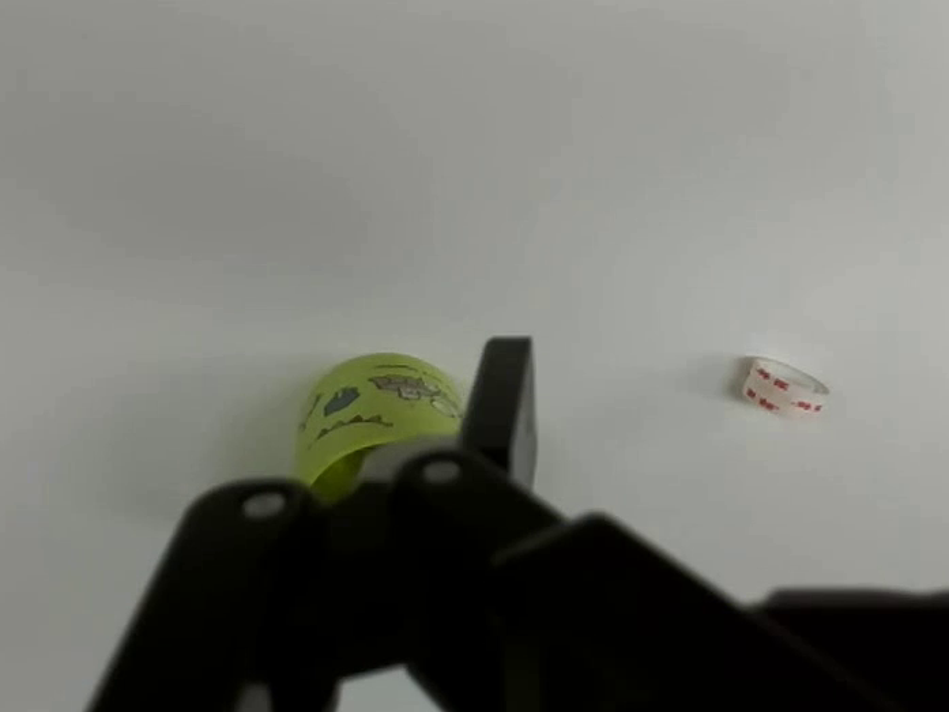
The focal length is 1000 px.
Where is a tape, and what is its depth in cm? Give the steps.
Location: (786, 385)
Edges: (741, 374), (824, 405)
Apparent size = sqrt((824 - 741)**2 + (405 - 374)**2) = 89 px
True size ~ 4.8 cm
Distance from the camera = focal length * true size / apparent size = 1000 * 4.8 / 89 = 53.9 cm
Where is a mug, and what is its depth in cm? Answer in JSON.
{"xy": [373, 400], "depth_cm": 44.6}
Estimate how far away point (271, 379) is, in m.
0.49
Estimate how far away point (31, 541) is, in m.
0.48
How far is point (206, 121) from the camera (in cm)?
44.3
